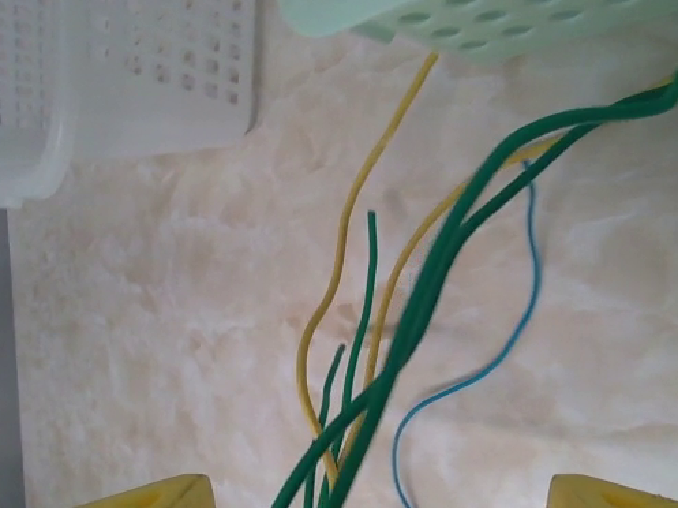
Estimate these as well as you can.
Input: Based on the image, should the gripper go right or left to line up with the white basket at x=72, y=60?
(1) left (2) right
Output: 1
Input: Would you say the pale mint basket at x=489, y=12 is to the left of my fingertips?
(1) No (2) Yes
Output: 1
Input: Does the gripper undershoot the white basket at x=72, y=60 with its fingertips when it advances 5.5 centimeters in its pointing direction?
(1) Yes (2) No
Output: 1
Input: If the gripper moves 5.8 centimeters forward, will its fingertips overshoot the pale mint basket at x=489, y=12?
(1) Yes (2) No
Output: 2
